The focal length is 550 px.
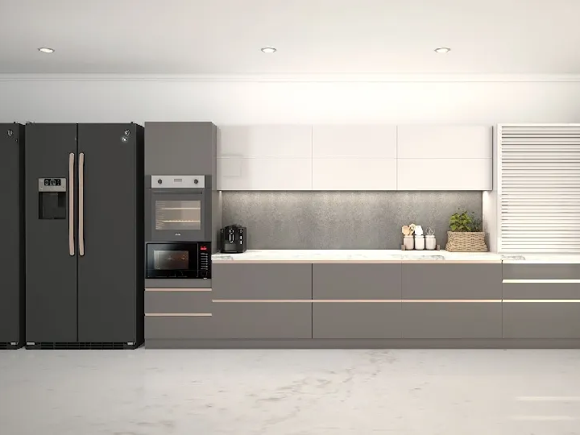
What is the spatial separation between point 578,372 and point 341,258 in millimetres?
2111

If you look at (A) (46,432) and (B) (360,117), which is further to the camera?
(B) (360,117)

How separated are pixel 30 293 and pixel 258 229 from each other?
2162 mm

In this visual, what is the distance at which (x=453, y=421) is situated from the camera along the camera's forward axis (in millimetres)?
3190

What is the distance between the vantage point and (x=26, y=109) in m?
5.69

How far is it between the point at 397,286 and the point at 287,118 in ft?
6.59

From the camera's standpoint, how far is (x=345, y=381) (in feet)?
13.1

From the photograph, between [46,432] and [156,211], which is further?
[156,211]

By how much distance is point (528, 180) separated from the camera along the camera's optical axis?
501 cm

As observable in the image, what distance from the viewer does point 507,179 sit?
198 inches

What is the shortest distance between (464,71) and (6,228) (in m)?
4.50

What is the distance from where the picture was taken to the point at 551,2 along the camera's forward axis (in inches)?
138

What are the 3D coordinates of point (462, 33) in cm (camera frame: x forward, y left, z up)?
(415, -133, 142)

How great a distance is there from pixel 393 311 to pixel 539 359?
4.18 feet

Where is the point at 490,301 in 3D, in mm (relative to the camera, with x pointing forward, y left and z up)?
(4830, -1806, -757)

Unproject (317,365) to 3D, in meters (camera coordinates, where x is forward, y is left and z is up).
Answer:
(4.42, -0.23, -1.19)

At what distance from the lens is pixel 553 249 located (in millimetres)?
4990

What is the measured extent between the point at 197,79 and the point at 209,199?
136cm

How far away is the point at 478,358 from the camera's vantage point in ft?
15.0

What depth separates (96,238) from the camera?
4.99 metres
